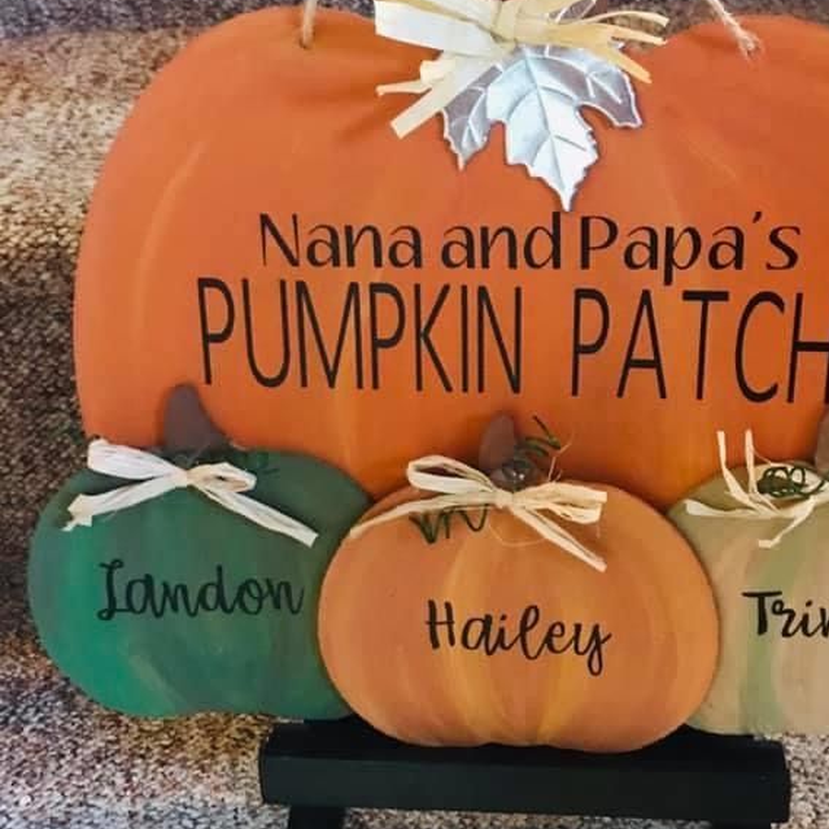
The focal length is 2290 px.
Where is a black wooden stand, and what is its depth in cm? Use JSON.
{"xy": [527, 778], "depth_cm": 79.4}
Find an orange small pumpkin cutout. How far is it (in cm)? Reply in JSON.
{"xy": [520, 631], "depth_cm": 75.0}
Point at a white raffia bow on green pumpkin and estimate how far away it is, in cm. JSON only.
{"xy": [819, 491], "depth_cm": 74.5}
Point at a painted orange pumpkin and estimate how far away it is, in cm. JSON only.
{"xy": [585, 337], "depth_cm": 74.6}
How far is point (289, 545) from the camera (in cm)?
75.9
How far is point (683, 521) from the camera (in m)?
0.76
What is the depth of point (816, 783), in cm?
87.2
